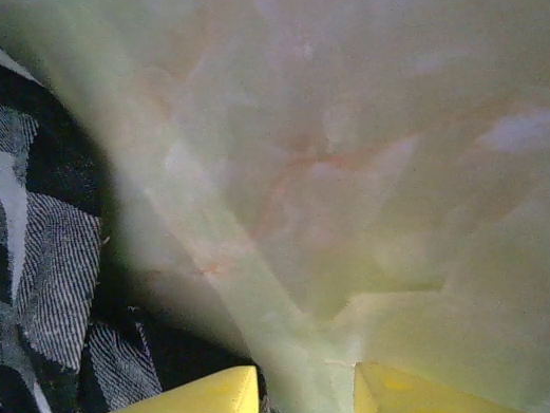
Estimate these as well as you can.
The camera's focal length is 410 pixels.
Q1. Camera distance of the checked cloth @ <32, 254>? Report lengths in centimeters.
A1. Roughly 10.6 centimetres

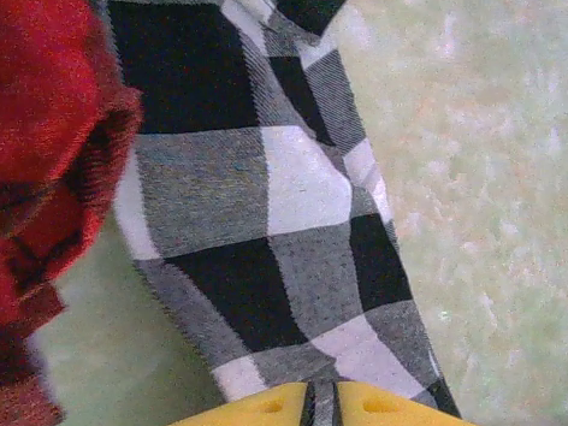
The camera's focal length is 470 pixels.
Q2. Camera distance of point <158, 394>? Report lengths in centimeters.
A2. Roughly 16.1 centimetres

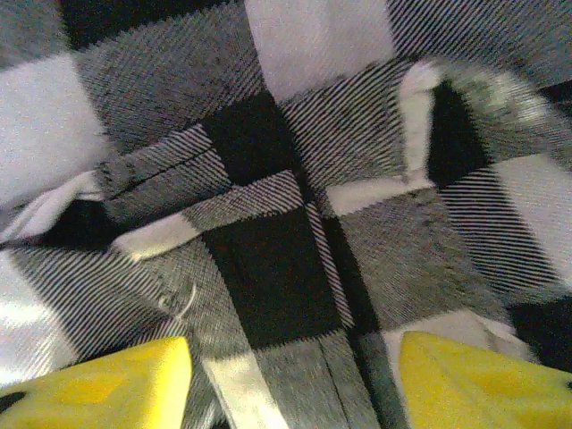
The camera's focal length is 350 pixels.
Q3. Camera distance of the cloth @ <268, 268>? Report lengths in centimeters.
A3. Roughly 8.9 centimetres

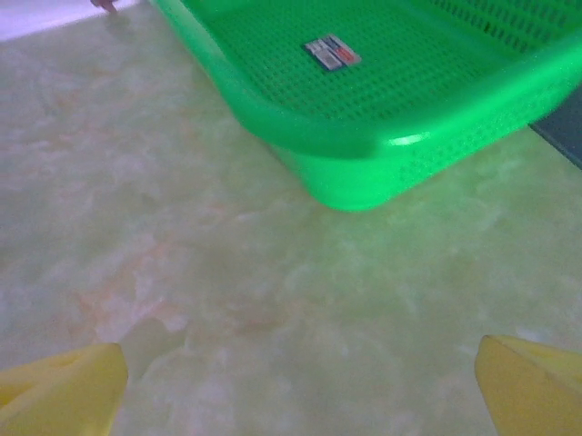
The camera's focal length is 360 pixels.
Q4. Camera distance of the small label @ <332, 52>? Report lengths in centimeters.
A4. Roughly 31.2 centimetres

